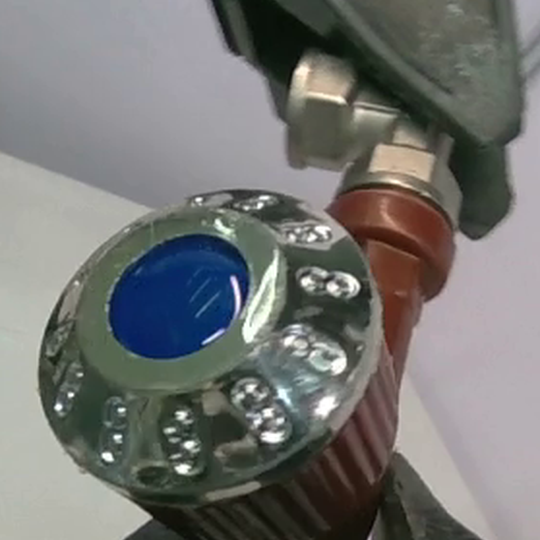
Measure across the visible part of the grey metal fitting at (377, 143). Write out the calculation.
Actual span ≈ 3.9 cm
Endpoints: (289, 98), (457, 185)
Span in the image = √((457 - 289)² + (185 - 98)²) = 189 px
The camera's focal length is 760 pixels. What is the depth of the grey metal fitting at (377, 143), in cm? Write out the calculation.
Depth = focal length · actual span / span in the image = 760 · 3.9 / 189 = 15.7 cm
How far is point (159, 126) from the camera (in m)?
0.789
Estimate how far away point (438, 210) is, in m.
0.143
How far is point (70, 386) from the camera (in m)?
0.087
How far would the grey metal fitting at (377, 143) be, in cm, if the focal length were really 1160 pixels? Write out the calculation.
Depth = focal length · actual span / span in the image = 1160 · 3.9 / 189 = 23.9 cm
